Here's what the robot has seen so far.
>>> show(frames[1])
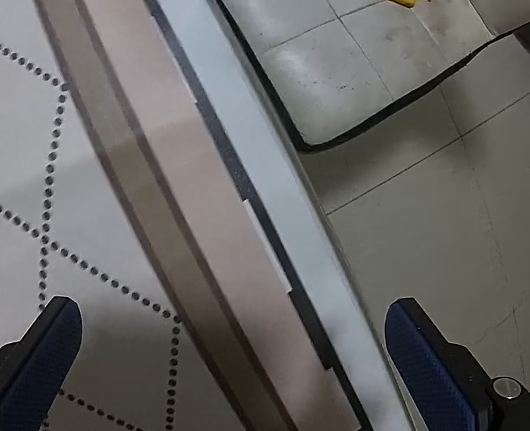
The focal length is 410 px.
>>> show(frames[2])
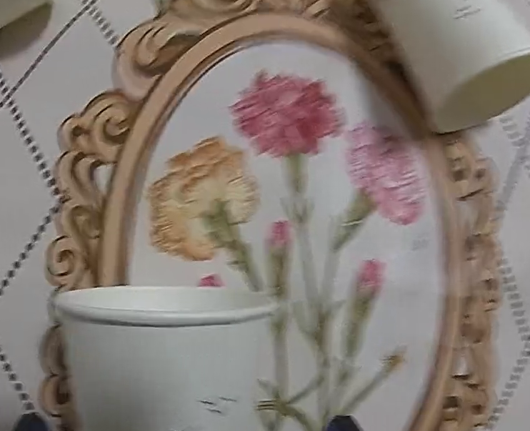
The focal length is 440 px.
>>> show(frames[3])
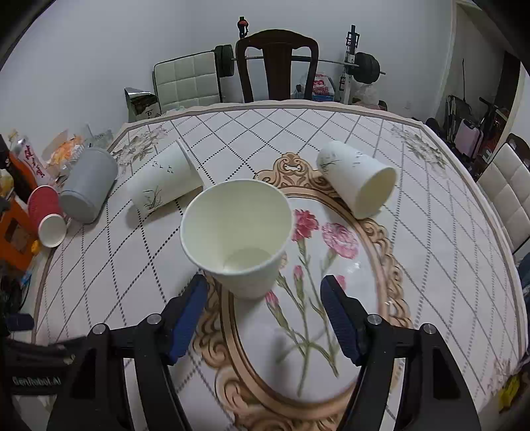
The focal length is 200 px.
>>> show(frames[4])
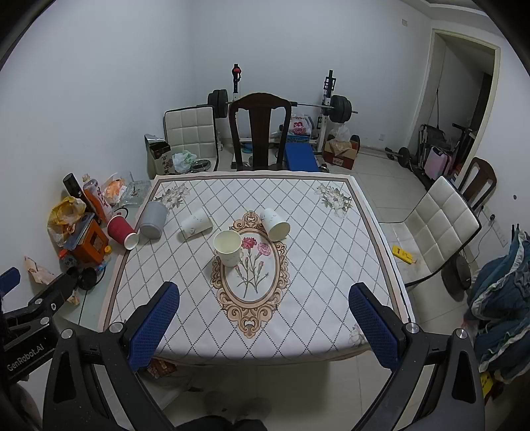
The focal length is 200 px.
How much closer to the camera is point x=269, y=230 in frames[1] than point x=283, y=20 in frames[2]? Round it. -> 4 cm.
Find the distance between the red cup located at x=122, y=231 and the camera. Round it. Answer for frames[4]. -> Around 55 cm.
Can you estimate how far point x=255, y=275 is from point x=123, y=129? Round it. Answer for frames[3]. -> Around 59 cm.
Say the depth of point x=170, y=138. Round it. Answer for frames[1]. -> Around 16 cm.
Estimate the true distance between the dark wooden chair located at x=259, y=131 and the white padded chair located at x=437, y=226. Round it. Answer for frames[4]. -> Around 128 cm.
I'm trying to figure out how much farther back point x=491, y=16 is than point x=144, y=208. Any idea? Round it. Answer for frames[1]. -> Around 36 cm.
